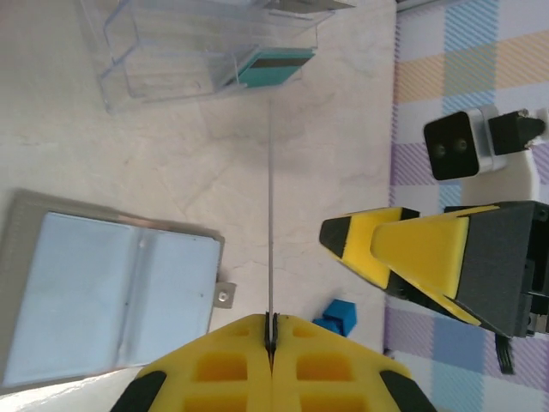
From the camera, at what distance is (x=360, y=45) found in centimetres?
52.9

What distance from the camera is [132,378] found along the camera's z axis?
237 mm

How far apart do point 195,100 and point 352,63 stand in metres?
0.327

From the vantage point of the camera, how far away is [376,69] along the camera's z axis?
0.582 metres

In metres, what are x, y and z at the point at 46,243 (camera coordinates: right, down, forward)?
(-0.127, 0.021, 0.190)

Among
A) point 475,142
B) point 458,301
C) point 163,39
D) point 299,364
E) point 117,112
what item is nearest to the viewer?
point 299,364

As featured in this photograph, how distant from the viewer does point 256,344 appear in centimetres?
7.2

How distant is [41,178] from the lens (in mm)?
191

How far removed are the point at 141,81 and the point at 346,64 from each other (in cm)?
34.5

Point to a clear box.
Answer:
(206, 51)

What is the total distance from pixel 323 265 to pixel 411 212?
232mm

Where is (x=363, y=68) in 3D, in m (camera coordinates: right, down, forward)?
(0.150, -0.223, 0.538)

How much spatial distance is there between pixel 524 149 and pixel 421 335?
59.8 cm

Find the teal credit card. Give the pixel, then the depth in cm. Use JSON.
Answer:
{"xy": [266, 67], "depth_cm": 28.2}

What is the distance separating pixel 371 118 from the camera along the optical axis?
56.8cm

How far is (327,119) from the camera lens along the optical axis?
451 millimetres

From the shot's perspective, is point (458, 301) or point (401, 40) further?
point (401, 40)

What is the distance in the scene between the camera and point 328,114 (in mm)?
453

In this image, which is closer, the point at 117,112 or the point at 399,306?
the point at 117,112
